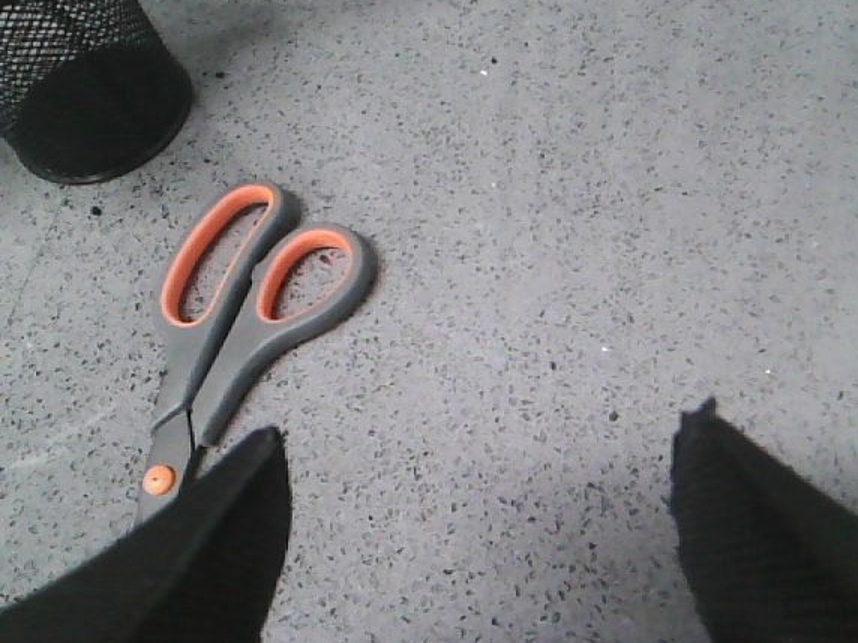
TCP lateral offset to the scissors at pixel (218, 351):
Left: 0.09 meters.
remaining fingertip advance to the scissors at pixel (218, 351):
0.14 meters.
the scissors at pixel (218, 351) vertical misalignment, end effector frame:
Down: 0.05 meters.
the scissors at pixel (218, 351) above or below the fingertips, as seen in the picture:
Above.
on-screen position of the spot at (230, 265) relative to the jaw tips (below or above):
Above.
